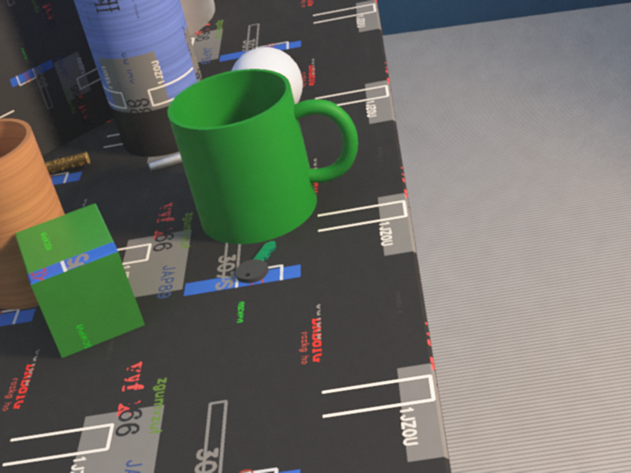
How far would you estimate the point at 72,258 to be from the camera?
24.58 inches

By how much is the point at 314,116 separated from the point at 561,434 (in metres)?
1.069

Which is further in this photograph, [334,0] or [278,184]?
[334,0]

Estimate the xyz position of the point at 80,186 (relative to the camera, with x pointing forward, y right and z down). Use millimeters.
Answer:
(820, -182, -39)

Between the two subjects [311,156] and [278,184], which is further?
[311,156]

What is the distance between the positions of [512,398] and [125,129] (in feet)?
3.823

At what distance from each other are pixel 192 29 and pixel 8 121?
0.372 m

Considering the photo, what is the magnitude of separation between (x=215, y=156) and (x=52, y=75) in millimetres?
252

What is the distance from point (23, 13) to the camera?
2.705 ft

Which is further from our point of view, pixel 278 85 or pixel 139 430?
pixel 278 85

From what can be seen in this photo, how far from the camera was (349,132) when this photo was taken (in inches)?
27.34

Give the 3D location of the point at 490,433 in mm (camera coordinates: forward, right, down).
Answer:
(1769, 291, 329)

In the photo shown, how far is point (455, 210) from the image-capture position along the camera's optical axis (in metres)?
2.334

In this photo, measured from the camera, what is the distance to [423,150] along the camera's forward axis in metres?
2.575

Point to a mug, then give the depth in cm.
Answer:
[252,155], 67.1 cm

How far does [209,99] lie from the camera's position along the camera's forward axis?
72.9cm

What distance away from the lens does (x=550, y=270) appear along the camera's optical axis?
209.8 cm

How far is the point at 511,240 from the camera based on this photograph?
220.3 cm
